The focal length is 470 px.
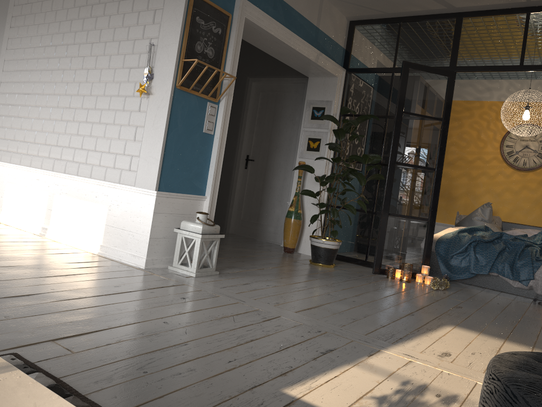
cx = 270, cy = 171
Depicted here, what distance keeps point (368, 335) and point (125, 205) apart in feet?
7.02

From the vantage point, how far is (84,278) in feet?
9.85

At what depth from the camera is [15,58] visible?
16.1ft

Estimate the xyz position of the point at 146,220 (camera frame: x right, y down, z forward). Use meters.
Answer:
(-0.96, 0.38, 3.61)

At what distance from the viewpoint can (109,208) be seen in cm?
386

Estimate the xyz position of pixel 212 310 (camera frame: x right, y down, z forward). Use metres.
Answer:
(-0.34, 0.80, 2.70)

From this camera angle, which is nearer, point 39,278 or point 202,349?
point 202,349

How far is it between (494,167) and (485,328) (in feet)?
15.1

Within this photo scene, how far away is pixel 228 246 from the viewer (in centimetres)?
544

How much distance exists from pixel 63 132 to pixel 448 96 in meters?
3.97

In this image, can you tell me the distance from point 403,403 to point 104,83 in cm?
338

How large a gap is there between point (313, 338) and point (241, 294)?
0.86 m

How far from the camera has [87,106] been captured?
4.14 m

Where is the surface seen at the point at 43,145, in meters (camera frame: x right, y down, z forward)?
(-2.16, -0.25, 4.45)

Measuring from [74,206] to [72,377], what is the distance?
273cm

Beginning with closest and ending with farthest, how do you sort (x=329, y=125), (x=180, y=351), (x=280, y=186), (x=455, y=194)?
(x=180, y=351) < (x=329, y=125) < (x=280, y=186) < (x=455, y=194)

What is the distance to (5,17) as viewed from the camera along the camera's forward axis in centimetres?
520

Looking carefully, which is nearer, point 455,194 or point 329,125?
point 329,125

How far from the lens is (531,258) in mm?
4949

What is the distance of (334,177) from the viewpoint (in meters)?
5.17

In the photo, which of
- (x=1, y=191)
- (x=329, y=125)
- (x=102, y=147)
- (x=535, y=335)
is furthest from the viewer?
(x=329, y=125)

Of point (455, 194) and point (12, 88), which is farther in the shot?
point (455, 194)

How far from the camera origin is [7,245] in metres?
3.64
